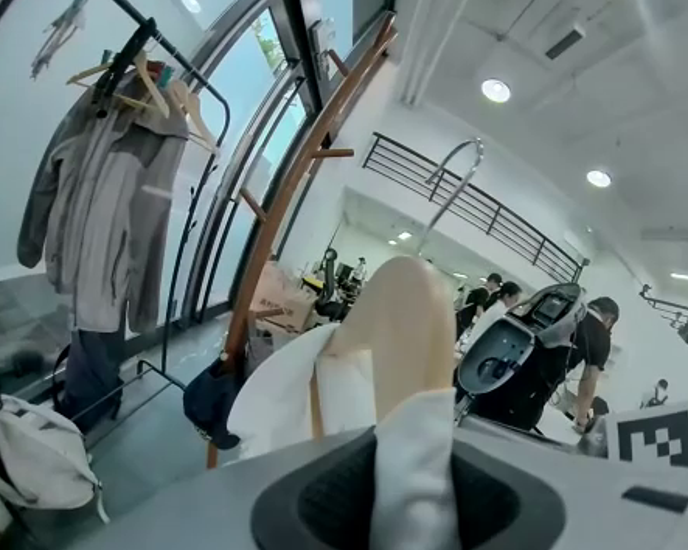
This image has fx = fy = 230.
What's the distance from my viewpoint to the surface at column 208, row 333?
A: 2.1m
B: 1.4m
A
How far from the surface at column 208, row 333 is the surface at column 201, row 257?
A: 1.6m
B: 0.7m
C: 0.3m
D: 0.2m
B
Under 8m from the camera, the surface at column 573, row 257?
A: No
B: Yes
B
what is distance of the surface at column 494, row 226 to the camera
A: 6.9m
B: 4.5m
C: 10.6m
B
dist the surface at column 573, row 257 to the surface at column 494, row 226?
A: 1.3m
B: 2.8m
B
